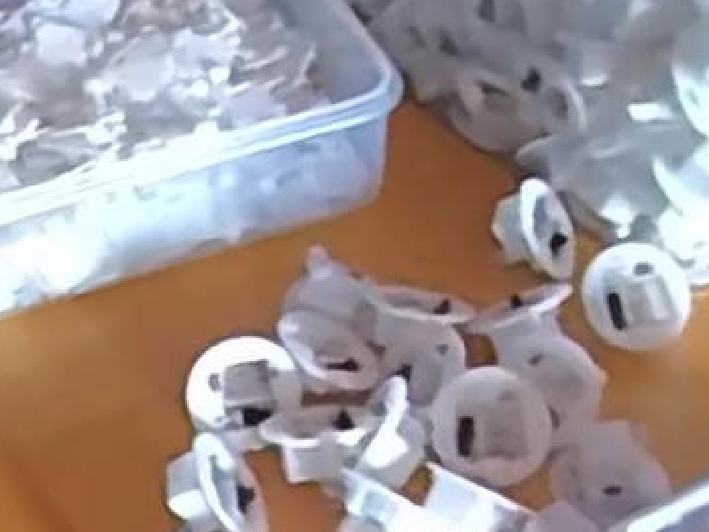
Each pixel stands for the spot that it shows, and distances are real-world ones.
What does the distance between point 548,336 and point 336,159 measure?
0.116 metres

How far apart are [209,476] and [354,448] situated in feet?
0.134

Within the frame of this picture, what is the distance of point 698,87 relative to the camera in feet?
1.370

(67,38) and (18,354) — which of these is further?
(67,38)

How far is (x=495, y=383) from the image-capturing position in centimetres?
42.1

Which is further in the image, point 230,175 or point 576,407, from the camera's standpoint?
point 230,175

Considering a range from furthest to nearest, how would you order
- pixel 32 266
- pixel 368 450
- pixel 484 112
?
pixel 484 112, pixel 32 266, pixel 368 450

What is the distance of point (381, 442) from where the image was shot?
0.411 meters

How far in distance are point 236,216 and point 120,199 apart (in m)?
0.040

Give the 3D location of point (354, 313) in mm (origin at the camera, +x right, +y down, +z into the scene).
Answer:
(0, 15, 460)

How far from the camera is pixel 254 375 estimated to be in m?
0.432

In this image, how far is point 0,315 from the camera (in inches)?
18.30

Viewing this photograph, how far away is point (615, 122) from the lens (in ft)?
1.515

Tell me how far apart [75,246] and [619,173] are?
0.569 ft

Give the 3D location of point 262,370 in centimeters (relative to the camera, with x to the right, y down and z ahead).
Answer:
(-2.7, 3.0, 43.1)

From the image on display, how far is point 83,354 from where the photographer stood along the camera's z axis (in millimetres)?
481

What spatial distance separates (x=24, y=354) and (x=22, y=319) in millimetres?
13

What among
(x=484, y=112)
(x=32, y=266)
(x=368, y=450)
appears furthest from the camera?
(x=484, y=112)

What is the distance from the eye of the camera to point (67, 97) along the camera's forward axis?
0.502 meters

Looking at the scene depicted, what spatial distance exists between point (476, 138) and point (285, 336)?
0.128 meters

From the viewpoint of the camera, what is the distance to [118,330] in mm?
483

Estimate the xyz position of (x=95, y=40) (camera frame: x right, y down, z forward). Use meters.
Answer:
(-0.091, -0.079, 0.520)

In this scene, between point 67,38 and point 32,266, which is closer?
point 32,266
